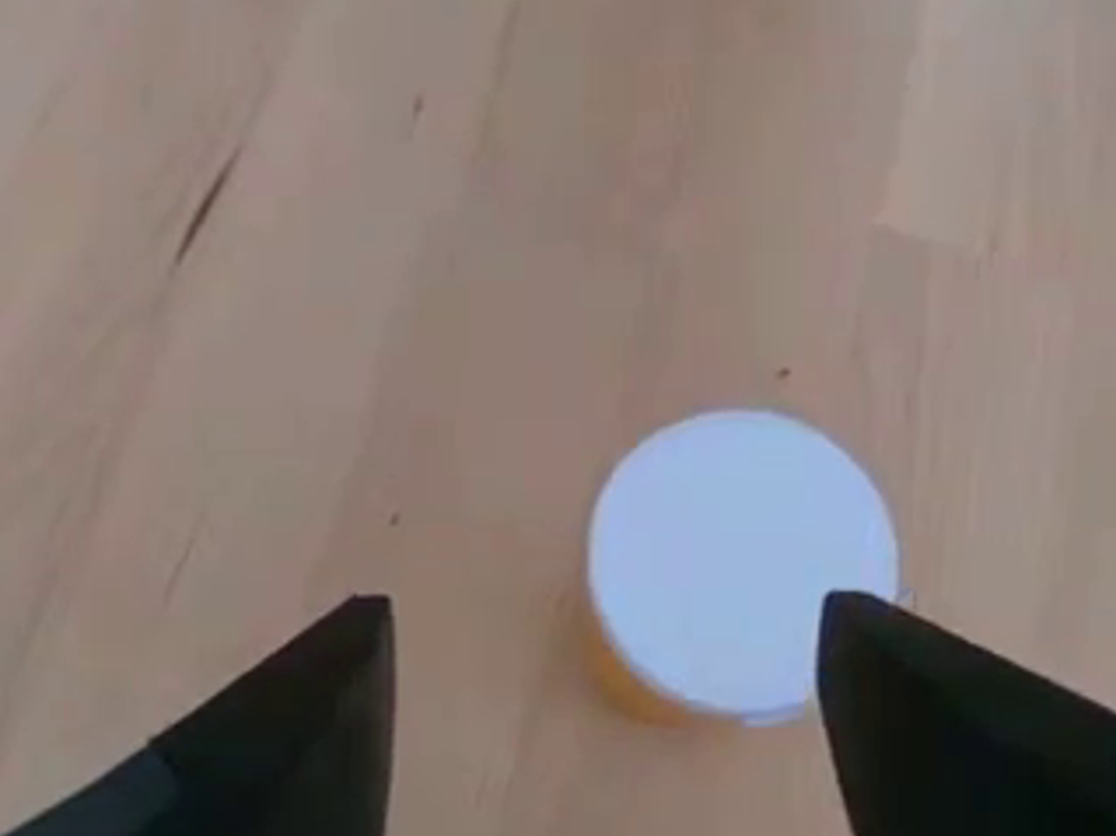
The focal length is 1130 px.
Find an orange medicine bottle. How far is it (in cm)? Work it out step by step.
Pixel: (739, 561)
Edge pixels: (585, 568), (897, 568)
Size in the image = 897 - 585 = 312 px
Physical size ≈ 4.5 cm
Distance from the camera = focal length × physical size / size in the image = 1130 × 4.5 / 312 = 16.3 cm
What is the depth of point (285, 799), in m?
0.069
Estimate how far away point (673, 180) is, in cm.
25.5
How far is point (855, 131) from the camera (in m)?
0.260
